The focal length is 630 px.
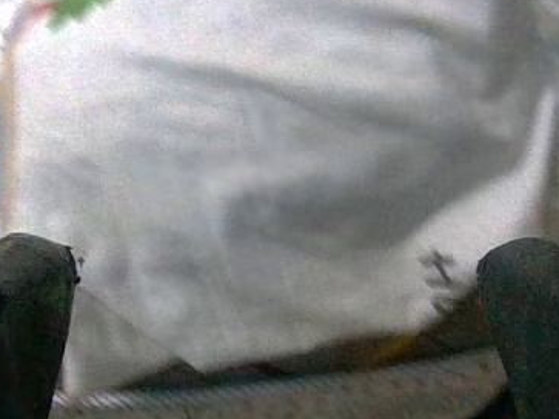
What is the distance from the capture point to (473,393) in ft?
1.417

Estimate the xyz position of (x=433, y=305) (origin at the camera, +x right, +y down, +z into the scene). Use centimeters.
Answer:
(7.2, 4.5, 30.0)

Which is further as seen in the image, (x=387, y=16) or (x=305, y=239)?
(x=305, y=239)

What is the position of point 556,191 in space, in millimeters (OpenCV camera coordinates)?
(112, -7, 265)

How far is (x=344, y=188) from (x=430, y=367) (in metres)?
0.166

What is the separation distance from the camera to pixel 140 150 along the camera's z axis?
0.860ft

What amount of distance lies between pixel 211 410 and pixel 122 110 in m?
0.214

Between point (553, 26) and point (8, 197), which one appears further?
point (8, 197)

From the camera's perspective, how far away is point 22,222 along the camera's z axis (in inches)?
10.95

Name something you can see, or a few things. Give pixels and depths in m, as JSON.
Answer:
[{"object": "pillow", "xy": [356, 119], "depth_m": 0.252}]

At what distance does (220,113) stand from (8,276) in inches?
7.36

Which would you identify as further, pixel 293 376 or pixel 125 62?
pixel 293 376

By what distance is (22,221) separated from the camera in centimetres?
27.8

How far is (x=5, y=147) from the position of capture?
0.287m

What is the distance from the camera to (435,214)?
0.279m

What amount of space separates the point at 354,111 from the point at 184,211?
0.270 ft

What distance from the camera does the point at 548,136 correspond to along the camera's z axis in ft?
0.844

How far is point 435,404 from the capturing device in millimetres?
436
